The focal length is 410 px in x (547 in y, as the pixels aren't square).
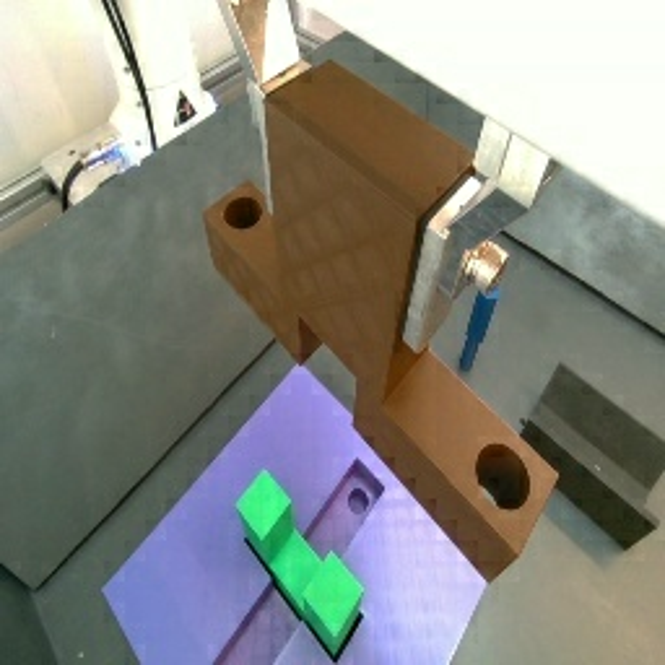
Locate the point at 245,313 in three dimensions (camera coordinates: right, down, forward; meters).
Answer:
(-0.094, -0.020, 0.485)

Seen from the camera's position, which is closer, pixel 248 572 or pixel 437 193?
pixel 437 193

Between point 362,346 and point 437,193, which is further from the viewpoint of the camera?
point 362,346

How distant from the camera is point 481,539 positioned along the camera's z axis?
6.14 inches

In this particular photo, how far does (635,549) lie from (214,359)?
0.45 metres

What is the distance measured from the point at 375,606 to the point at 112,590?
0.21 m

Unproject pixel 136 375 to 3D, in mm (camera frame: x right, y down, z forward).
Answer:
(-194, 31, 417)

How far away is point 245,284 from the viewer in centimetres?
22.1

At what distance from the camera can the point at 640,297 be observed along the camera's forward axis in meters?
0.51

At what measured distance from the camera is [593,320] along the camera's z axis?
1.712ft

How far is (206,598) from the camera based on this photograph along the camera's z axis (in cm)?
32.3

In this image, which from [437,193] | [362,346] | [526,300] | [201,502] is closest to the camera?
[437,193]

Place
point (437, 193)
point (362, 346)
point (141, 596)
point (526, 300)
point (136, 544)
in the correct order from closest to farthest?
point (437, 193) → point (362, 346) → point (141, 596) → point (136, 544) → point (526, 300)

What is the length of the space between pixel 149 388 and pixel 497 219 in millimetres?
400

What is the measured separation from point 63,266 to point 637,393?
62.5 centimetres

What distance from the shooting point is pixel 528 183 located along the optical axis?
3.62 inches

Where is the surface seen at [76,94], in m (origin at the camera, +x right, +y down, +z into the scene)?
(-0.451, -0.328, 0.732)

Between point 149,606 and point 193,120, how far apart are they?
46.9cm

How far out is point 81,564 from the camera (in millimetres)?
388

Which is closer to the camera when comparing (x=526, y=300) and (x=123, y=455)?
(x=123, y=455)

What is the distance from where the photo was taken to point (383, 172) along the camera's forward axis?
0.12m

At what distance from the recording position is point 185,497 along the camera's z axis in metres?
0.36

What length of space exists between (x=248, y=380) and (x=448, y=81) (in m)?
0.43
